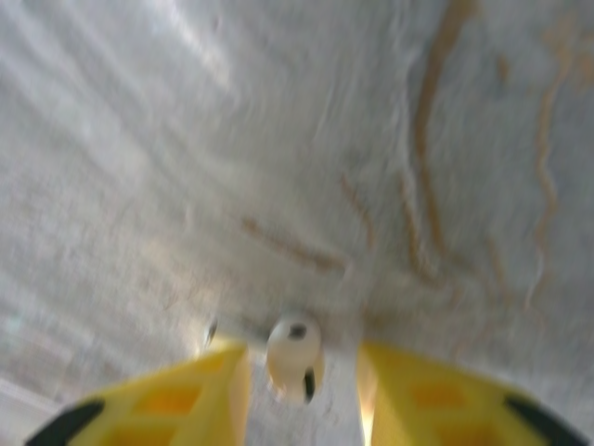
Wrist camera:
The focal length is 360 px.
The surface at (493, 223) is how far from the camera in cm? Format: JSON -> {"answer_cm": 6.3}
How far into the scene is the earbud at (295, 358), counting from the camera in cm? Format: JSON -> {"answer_cm": 9.2}
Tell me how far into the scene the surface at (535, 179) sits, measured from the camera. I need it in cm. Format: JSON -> {"answer_cm": 5.6}
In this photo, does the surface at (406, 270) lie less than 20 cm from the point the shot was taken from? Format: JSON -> {"answer": true}
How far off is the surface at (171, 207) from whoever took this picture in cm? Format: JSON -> {"answer_cm": 7.3}
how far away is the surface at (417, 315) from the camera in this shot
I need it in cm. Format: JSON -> {"answer_cm": 8.5}
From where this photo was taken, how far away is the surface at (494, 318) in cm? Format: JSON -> {"answer_cm": 8.1}
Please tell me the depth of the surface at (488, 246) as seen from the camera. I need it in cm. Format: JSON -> {"answer_cm": 6.6}
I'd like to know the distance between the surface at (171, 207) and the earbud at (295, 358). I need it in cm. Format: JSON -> {"answer_cm": 4.8}
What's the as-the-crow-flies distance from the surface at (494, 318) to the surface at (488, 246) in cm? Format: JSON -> {"answer_cm": 2.4}
